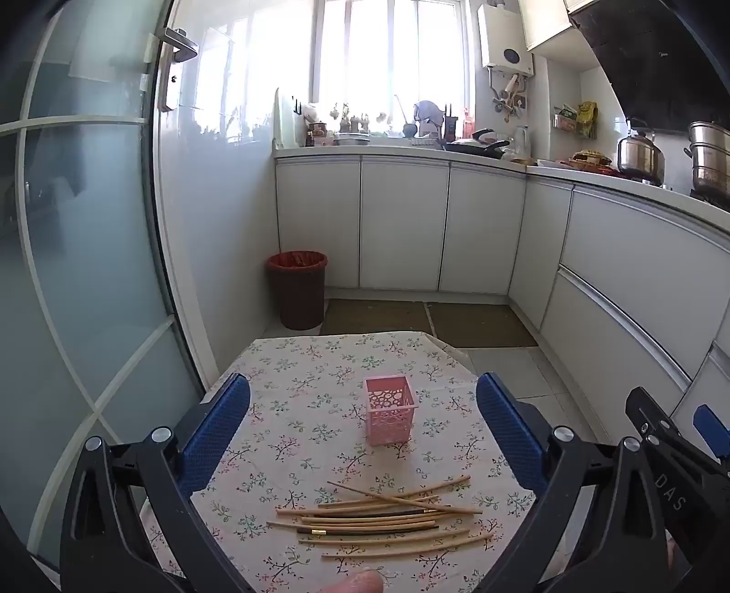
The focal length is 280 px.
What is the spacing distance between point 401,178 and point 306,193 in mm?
440

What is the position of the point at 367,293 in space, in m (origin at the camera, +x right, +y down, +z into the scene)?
(0.013, -0.022, 1.458)

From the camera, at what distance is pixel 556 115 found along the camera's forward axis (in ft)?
3.500

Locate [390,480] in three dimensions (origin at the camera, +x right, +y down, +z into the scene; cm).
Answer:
(4.0, 28.4, 37.1)

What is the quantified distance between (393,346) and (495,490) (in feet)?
1.365

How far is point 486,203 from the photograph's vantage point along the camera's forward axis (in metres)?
1.186

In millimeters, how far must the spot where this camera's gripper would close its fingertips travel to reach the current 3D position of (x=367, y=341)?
565

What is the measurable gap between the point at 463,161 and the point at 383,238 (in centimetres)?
52.8

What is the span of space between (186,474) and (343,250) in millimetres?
1313

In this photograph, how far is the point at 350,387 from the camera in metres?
0.565

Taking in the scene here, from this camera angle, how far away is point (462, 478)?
14.09 inches

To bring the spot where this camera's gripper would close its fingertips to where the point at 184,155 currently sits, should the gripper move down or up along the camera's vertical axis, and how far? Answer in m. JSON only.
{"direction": "up", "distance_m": 0.396}

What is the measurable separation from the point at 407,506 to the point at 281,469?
20.6cm

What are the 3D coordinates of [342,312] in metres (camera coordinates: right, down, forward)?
(-0.108, 0.068, 1.371)

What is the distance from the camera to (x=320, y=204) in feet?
4.063

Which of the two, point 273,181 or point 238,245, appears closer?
point 238,245

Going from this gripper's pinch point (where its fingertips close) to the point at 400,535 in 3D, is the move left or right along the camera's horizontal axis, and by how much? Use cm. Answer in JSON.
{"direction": "right", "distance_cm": 5.0}

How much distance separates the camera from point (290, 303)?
116.7 cm

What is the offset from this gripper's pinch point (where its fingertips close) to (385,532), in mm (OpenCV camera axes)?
(28, 289, 158)

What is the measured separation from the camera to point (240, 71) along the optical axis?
0.659 metres

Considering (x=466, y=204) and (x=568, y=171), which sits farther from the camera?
(x=466, y=204)

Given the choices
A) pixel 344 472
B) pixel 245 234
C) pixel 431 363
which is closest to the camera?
pixel 344 472

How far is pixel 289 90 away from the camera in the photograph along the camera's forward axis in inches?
45.17

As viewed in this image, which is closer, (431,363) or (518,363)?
(431,363)

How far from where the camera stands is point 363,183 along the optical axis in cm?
118.6

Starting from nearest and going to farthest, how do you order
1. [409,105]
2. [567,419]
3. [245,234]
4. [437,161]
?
1. [567,419]
2. [245,234]
3. [437,161]
4. [409,105]

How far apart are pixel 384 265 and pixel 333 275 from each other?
0.862 feet
